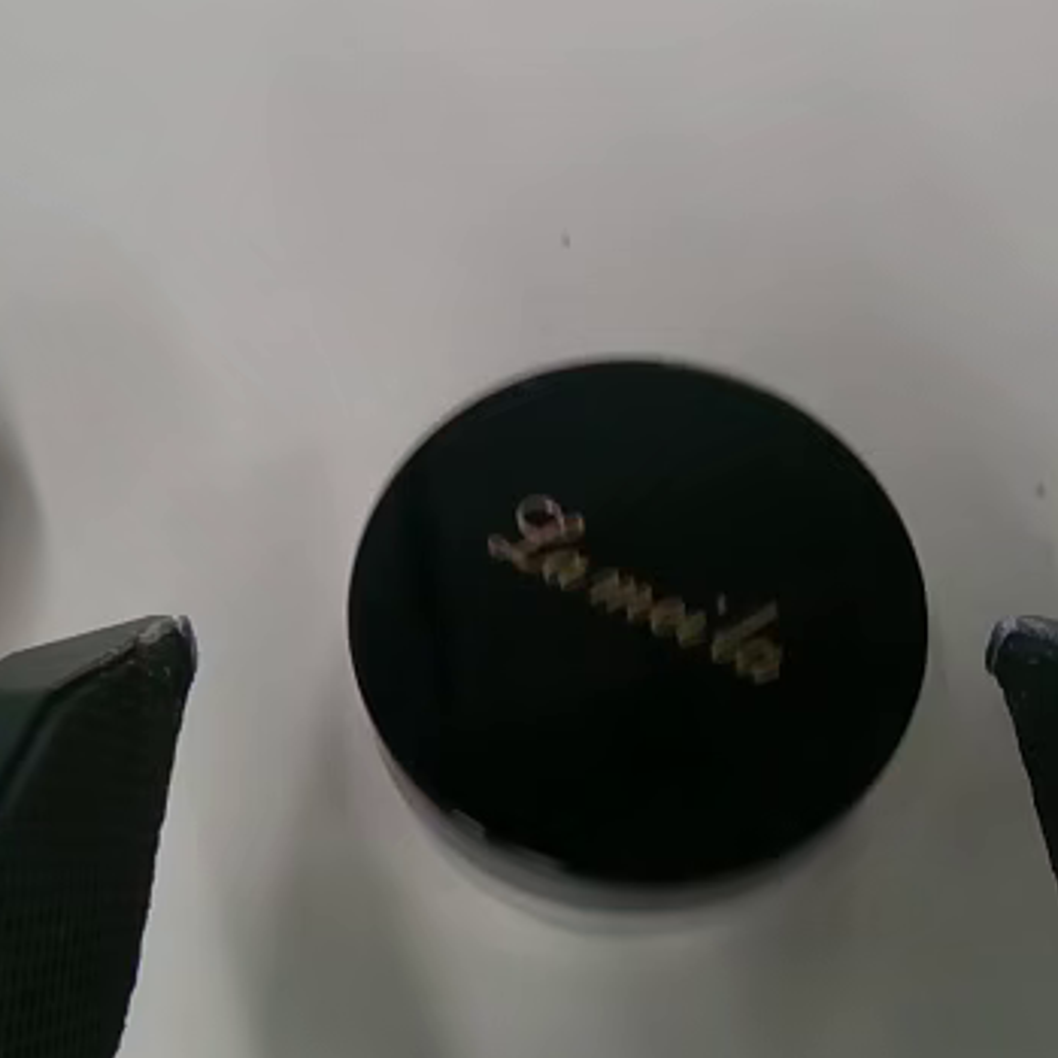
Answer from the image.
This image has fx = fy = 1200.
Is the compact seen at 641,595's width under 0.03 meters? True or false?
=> False.
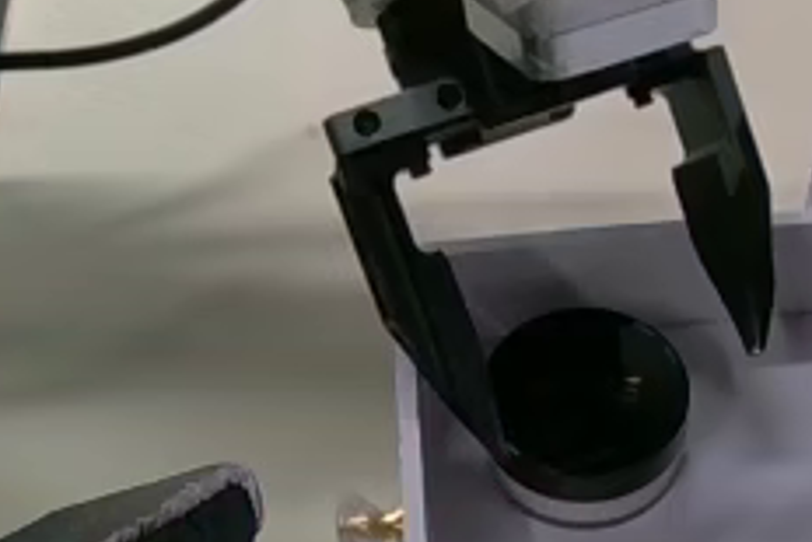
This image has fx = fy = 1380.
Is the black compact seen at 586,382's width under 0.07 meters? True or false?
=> True.
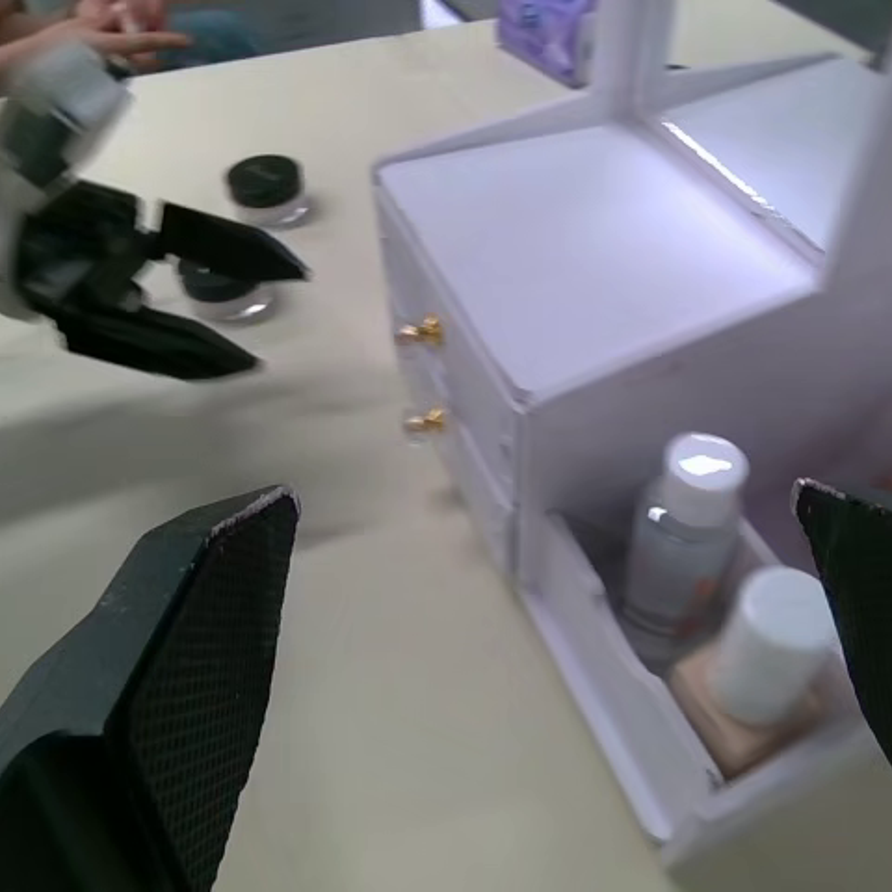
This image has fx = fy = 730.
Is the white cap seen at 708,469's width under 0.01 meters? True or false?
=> False.
